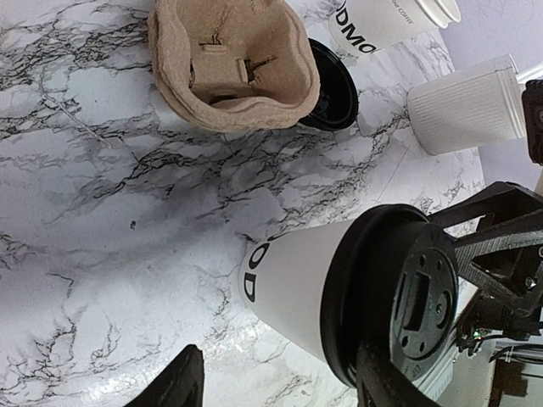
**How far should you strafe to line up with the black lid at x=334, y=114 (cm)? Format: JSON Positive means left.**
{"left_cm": -5.1}

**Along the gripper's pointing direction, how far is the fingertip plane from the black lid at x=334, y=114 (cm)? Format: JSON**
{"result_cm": 19.6}

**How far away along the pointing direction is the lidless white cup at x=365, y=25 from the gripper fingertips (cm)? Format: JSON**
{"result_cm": 23.0}

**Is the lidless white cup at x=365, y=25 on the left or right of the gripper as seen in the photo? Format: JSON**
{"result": "right"}

